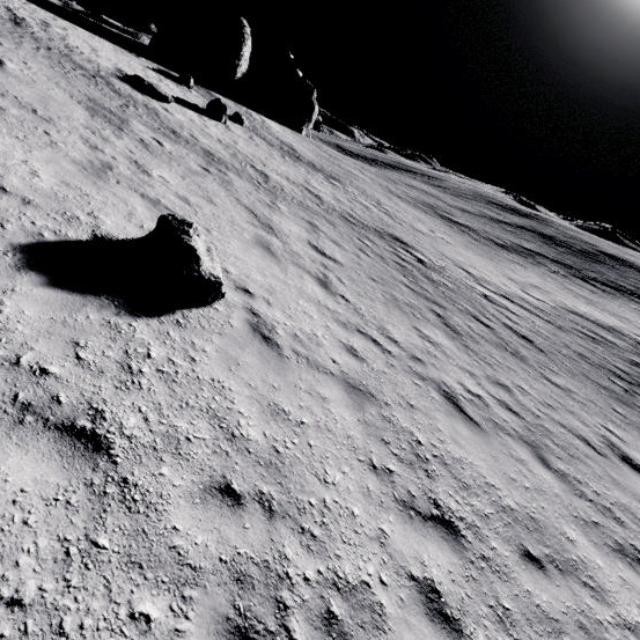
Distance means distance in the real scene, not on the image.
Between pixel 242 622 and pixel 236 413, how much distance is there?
1996 millimetres

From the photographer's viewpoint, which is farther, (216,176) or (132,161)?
(216,176)

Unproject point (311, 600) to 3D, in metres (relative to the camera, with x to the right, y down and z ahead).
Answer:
(-0.07, 2.35, 3.23)

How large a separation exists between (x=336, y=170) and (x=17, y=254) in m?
32.7

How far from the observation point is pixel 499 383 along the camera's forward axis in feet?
31.4

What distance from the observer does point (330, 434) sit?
502 centimetres

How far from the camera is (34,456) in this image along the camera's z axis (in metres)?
2.97

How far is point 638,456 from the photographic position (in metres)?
9.62

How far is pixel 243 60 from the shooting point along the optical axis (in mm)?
34507

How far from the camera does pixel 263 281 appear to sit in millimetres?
7751

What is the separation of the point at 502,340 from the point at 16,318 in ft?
42.8

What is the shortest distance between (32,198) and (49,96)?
686 cm

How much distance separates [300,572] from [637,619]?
4863 millimetres

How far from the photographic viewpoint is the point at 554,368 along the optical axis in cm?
1281

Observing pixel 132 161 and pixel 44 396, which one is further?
pixel 132 161

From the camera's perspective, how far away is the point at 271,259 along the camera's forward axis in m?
8.99

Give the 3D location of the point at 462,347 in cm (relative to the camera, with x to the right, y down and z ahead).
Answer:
(399, 75, 1054)

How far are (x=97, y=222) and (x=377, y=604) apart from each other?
22.0 feet

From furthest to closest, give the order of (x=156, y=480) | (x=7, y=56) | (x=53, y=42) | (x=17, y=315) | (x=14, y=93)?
(x=53, y=42), (x=7, y=56), (x=14, y=93), (x=17, y=315), (x=156, y=480)

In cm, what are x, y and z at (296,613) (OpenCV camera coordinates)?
(-19, 235, 309)

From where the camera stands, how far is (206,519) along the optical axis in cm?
330

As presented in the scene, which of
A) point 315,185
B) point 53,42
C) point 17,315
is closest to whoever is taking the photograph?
point 17,315

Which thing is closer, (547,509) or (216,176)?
(547,509)
